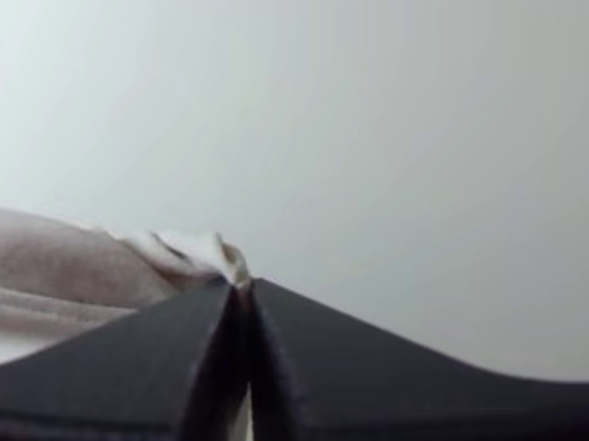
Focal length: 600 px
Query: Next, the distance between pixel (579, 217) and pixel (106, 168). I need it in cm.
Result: 58.7
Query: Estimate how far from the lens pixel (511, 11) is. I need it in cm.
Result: 64.0
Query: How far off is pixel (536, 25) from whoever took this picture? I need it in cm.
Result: 63.8
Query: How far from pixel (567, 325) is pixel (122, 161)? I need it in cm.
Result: 59.2
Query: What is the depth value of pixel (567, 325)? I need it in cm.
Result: 67.5
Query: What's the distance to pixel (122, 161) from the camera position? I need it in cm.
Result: 72.5
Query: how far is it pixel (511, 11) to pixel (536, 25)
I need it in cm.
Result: 3.4
